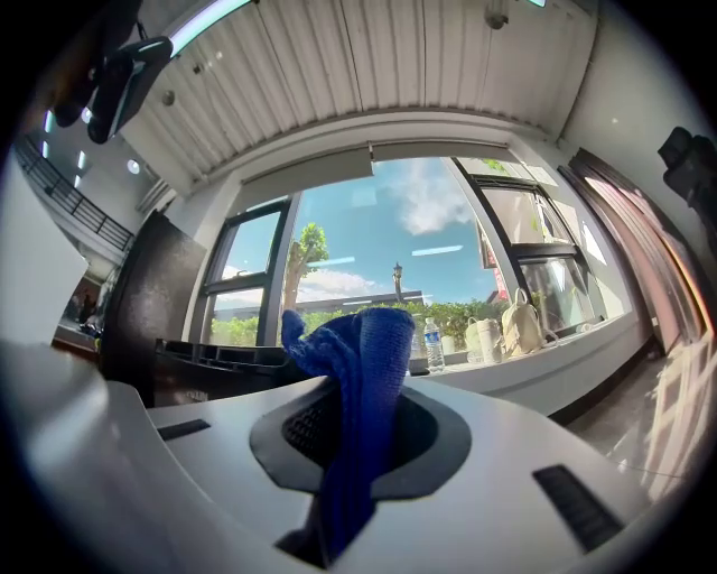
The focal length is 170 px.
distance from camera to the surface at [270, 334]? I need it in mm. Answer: 1023 millimetres
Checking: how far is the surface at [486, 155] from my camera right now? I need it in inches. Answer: 51.7 inches
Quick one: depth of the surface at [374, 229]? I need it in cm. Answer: 127.2 centimetres
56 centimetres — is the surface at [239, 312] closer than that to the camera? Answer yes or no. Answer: No
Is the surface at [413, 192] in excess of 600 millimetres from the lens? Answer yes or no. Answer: Yes
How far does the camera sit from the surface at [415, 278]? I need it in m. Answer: 1.102 metres
